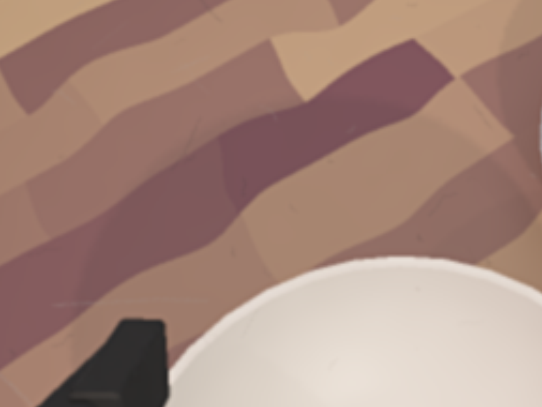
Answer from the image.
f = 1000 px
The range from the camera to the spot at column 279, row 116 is 37.8 cm.
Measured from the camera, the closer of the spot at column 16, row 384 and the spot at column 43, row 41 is the spot at column 16, row 384.
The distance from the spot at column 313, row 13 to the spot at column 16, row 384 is 17.3 cm.
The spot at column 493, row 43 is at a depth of 37.9 cm.
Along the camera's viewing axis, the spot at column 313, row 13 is 39.8 cm out.
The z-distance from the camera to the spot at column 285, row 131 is 37.5 cm.
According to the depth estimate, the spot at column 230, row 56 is 39.4 cm from the camera.
